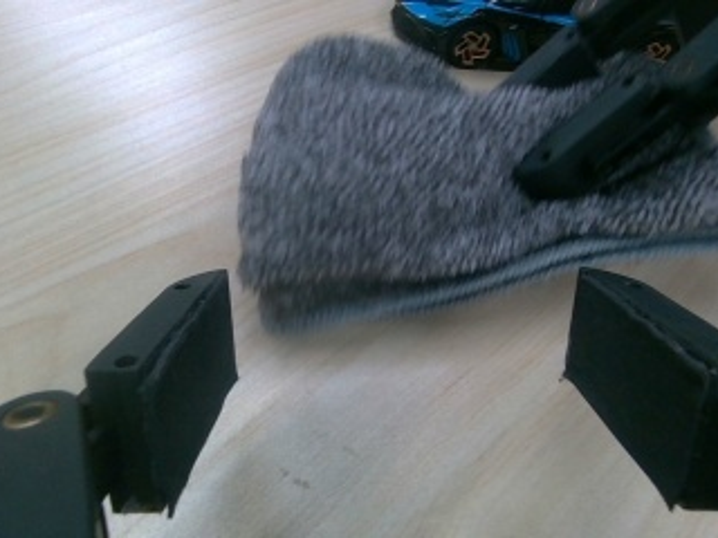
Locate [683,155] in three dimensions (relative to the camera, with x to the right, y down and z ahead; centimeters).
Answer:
(9.0, -3.1, 13.5)

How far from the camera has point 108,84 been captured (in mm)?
200

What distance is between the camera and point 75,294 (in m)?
0.146

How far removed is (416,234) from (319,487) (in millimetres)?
70

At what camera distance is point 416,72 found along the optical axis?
0.157 meters

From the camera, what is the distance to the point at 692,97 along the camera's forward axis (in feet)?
0.382

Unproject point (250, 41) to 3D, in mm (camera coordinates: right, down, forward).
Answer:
(-51, -107, 227)

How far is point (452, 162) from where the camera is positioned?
134mm

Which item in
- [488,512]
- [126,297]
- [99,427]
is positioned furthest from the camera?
[126,297]

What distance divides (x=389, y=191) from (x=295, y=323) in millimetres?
47

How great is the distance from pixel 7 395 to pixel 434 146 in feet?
0.435

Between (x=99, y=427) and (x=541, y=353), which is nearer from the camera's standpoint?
(x=99, y=427)

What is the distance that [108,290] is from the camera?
0.485ft

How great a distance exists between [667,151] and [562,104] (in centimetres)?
3.1

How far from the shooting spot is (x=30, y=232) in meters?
0.156

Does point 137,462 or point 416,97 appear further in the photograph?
point 416,97

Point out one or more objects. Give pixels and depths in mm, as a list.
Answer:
- blue packet (474, 28): 216 mm

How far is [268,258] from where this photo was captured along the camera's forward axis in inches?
4.61
